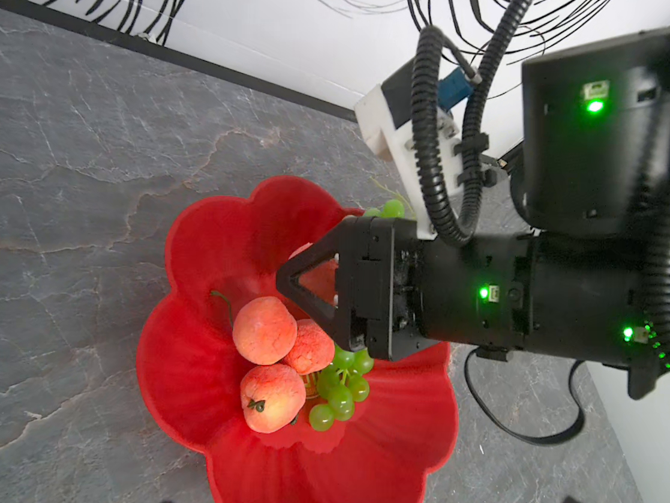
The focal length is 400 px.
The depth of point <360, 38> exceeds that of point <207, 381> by 0.210 m.
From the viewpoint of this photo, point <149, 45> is 0.394 m away.
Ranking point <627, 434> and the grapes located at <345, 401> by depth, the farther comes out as point <627, 434>.
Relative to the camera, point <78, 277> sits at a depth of 0.263 m.
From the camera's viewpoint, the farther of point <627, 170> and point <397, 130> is point <397, 130>.
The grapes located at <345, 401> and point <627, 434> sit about 0.603 m from each other.
